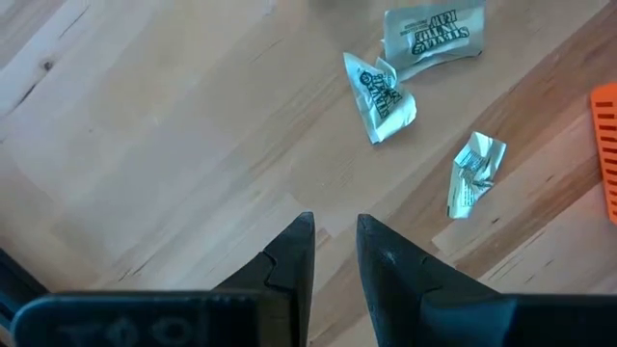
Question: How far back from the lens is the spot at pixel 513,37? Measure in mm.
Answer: The spot at pixel 513,37 sits about 189 millimetres away.

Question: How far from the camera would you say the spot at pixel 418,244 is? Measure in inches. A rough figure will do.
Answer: It's roughly 8 inches from the lens.

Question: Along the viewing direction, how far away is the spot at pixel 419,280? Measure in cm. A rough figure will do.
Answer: It's 6 centimetres away.

